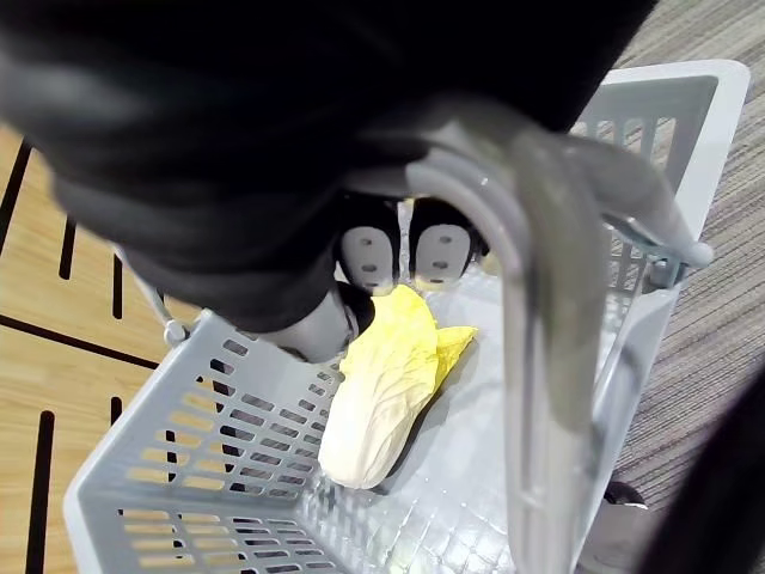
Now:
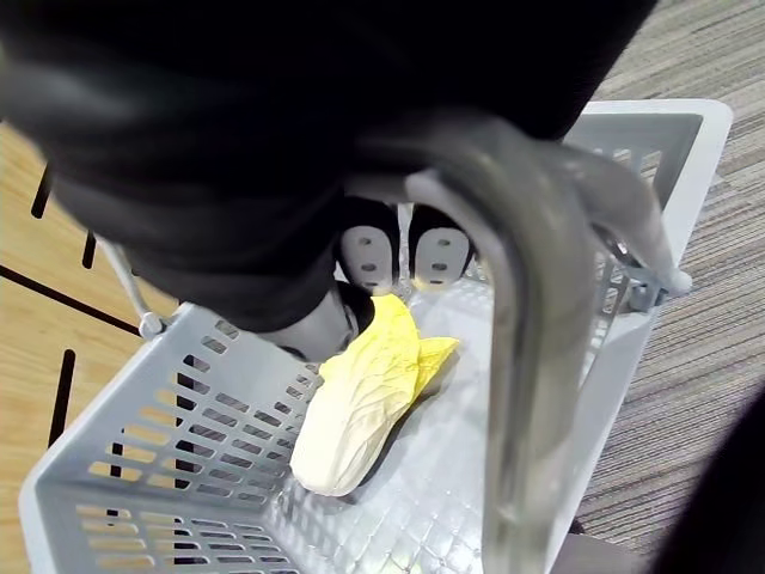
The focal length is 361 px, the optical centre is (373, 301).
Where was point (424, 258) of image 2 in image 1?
on the gripper
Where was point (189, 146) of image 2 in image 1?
on the gripper
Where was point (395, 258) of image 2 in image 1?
on the gripper
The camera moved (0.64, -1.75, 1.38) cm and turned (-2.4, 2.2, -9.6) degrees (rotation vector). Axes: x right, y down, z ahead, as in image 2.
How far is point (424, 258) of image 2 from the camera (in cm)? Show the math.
In image 1: it moves with the camera, so can't triangulate
Estimated depth ≈ 9.7 cm
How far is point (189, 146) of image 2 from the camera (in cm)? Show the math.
In image 1: it moves with the camera, so can't triangulate
Estimated depth ≈ 4.8 cm
